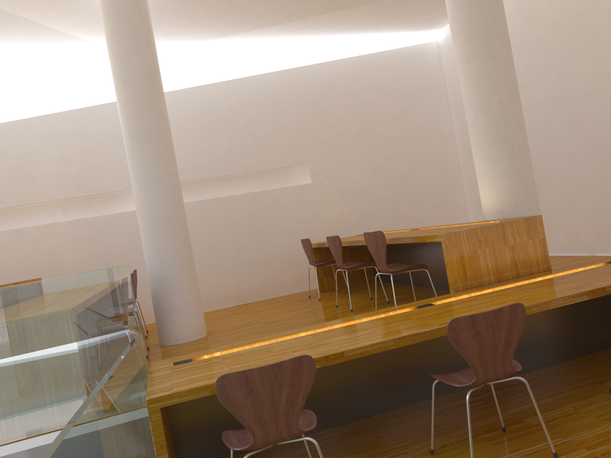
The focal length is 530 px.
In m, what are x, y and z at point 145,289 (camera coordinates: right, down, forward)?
(-1.93, 0.73, 6.39)

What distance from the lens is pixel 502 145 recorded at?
407 cm

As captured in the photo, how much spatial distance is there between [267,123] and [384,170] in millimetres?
1733

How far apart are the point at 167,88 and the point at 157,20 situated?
118 centimetres

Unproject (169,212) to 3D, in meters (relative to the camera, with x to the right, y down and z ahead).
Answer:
(-1.20, -0.14, 4.67)

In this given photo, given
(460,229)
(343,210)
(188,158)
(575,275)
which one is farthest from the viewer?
(343,210)

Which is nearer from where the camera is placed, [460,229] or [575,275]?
[575,275]

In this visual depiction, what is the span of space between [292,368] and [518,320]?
3.35 ft

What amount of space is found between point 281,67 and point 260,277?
9.21 ft

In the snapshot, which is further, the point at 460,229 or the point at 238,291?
the point at 238,291

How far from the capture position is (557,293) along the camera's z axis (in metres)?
2.77

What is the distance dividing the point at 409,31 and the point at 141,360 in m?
6.15

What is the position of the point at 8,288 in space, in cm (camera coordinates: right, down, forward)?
(-150, 30, 267)

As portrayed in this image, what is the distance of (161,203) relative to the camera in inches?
183

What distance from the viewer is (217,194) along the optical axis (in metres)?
6.88

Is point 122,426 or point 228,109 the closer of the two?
point 122,426

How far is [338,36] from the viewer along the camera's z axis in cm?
700

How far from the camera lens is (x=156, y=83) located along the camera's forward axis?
4.75m

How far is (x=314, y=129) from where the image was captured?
23.1ft

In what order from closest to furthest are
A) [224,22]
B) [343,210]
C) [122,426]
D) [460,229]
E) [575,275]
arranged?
1. [122,426]
2. [575,275]
3. [460,229]
4. [224,22]
5. [343,210]

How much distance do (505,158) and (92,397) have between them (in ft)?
11.3

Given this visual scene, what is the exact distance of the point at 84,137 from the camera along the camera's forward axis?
6.29 m

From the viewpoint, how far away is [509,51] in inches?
162
